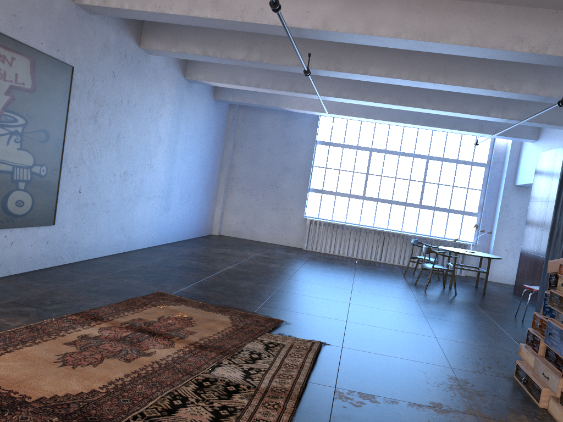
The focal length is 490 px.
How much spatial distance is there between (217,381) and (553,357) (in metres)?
2.93

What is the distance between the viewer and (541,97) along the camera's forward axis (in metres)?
7.34

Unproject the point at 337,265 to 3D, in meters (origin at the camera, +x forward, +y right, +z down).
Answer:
(11.11, 0.80, 0.99)

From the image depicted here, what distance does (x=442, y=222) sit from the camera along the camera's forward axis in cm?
1303

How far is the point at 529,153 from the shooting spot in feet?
37.6

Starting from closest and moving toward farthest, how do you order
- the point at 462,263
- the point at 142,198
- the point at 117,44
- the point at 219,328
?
the point at 219,328
the point at 117,44
the point at 142,198
the point at 462,263

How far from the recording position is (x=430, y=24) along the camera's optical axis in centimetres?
567

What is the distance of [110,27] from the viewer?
712 centimetres

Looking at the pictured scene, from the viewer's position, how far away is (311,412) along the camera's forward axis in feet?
11.1

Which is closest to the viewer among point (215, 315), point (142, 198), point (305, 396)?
point (305, 396)

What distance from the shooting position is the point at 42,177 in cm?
613

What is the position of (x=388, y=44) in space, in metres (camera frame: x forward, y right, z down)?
(6.00, 1.06, -2.18)

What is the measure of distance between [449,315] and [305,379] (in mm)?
4145

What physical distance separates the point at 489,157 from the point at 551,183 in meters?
3.22

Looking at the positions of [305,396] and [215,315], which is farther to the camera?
[215,315]

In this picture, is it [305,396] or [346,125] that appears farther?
[346,125]

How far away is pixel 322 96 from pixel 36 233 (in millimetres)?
5822

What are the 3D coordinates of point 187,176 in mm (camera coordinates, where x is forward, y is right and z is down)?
(11010, -2602, -1018)

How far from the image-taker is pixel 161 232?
33.1 feet

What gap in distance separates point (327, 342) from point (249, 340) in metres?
0.90

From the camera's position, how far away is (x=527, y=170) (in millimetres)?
11407

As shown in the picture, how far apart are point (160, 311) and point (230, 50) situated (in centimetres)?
461

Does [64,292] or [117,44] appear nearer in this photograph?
[64,292]
